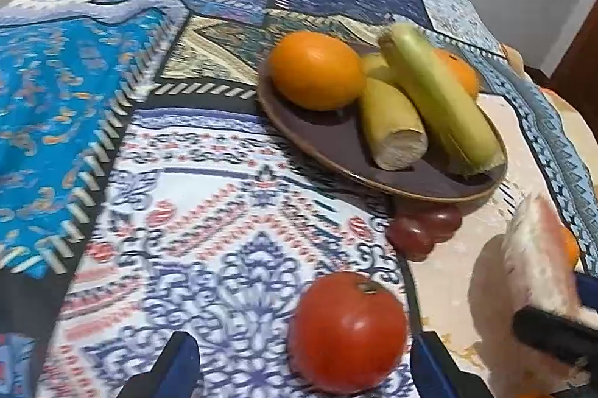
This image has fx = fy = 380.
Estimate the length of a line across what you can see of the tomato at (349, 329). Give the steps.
Actual size ~ 4.8 cm
Edges: (324, 392), (371, 279)
Size in the image = sqrt((371 - 324)**2 + (392 - 279)**2) = 122 px
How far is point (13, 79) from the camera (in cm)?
17.6
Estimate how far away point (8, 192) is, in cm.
15.6
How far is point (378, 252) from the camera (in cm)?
19.8
